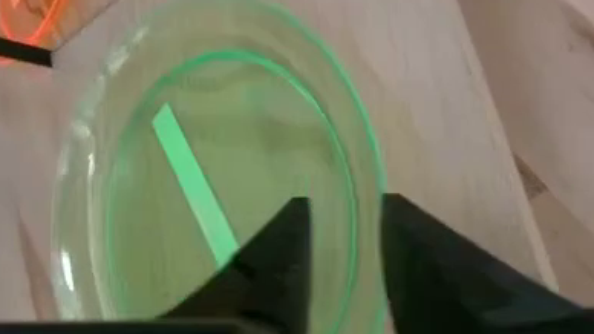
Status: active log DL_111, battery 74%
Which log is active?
DL_111
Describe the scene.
A translucent, green-tinted round plate sits on a pale wooden surface with a flat green strip lying in it. Dark gripper fingers reach in from the bottom, and part of an orange object shows in the top left corner.
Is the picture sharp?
No, it is rather soft and blurry, especially around the dark fingers at the bottom.
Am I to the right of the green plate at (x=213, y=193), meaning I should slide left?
yes
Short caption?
Green strip on a clear green plate
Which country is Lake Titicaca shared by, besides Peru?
Bolivia
